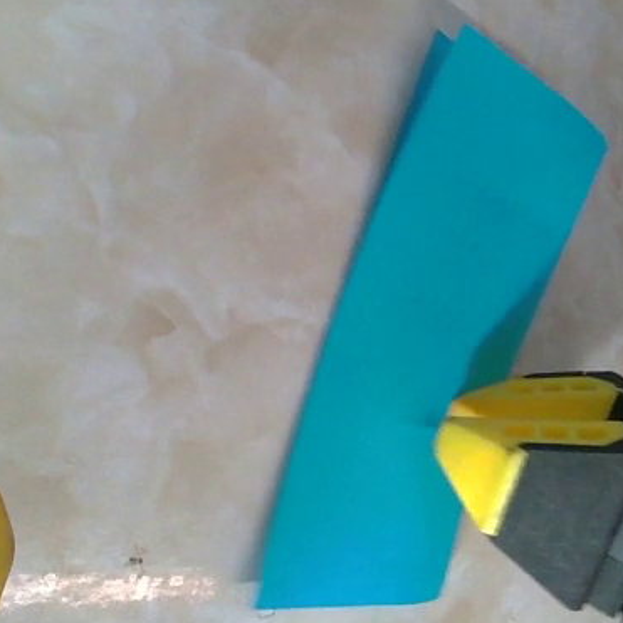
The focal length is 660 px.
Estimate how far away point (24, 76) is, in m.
0.148
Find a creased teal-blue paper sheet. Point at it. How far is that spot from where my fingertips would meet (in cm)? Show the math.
Where the fingertips would meet: at (338, 525), depth ≈ 9.4 cm
Creased teal-blue paper sheet: at (496, 162), depth ≈ 24.4 cm
Forward = object depth - fingertip depth = 24.4 - 9.4 = 15.0 cm
Right of the fingertips ≈ 5.9 cm
Down from the fingertips ≈ -7.9 cm
Distance = sqrt(forward^2 + right^2 + down^2) = sqrt(15.0^2 + 5.9^2 + (-7.9)^2) = 18.0 cm
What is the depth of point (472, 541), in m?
0.282
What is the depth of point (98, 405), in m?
0.171
